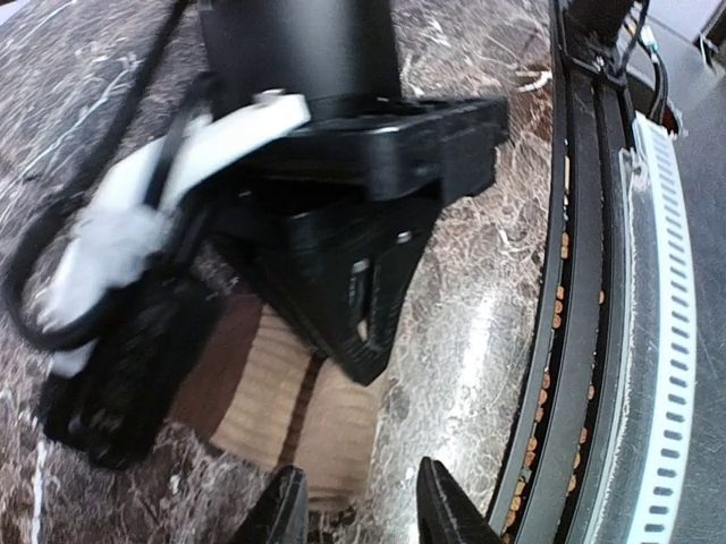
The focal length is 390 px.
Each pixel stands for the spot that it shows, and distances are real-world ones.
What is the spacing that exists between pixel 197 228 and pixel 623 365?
0.707 ft

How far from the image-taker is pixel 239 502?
14.5 centimetres

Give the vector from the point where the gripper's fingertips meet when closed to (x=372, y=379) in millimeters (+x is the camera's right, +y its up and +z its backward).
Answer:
(5, 11, -58)

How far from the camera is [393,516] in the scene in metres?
0.147

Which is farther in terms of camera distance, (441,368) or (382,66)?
(441,368)

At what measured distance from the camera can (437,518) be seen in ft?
0.213

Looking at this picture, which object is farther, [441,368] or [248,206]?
[441,368]

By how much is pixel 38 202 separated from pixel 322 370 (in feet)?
0.727

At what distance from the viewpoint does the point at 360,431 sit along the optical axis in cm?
14.0

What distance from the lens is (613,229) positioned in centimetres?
21.4

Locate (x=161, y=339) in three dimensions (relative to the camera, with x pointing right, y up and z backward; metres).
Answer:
(-0.038, -0.013, -0.071)

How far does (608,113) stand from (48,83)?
49.7 centimetres

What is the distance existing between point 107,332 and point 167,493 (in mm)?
126

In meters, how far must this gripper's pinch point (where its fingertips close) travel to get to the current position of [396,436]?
0.075

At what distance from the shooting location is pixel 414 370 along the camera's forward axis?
0.174 meters

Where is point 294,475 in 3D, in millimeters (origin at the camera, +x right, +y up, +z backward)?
(-14, -46, -80)

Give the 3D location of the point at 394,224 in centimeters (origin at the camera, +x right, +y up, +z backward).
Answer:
(1.2, 1.4, -11.2)

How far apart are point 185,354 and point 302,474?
0.128 ft

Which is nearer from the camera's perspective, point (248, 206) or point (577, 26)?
point (248, 206)

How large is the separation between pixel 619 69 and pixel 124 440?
438 millimetres

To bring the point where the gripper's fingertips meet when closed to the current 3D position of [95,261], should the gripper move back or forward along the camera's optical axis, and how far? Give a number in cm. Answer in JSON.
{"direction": "back", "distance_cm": 3.4}

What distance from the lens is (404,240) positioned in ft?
0.394

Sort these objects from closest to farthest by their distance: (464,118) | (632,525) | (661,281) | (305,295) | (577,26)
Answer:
(464,118) < (305,295) < (632,525) < (661,281) < (577,26)

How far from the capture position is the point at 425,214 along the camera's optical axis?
12.4 cm

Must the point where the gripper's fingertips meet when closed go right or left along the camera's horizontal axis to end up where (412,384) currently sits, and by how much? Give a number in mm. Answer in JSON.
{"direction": "right", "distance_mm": 24}

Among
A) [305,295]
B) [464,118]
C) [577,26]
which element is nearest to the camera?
[464,118]

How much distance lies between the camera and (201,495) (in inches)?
5.68
